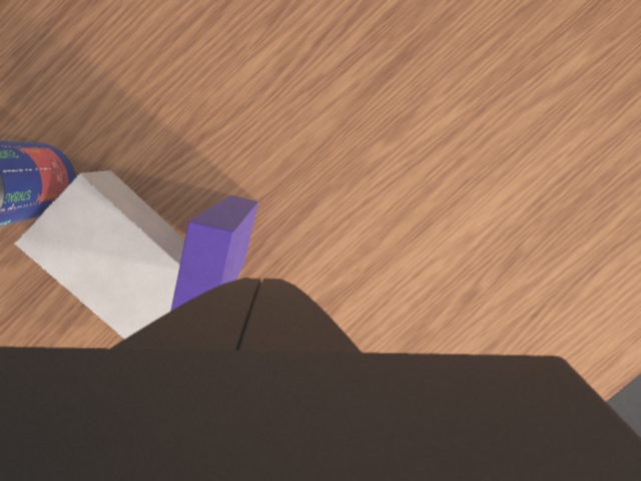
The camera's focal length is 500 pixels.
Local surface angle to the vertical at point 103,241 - 90 degrees
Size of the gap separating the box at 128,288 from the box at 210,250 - 9 millimeters
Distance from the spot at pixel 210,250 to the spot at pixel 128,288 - 158 millimeters
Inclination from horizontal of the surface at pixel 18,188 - 90 degrees
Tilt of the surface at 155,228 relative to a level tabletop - 90 degrees
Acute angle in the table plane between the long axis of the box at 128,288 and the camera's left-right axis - 45 degrees
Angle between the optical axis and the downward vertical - 10 degrees
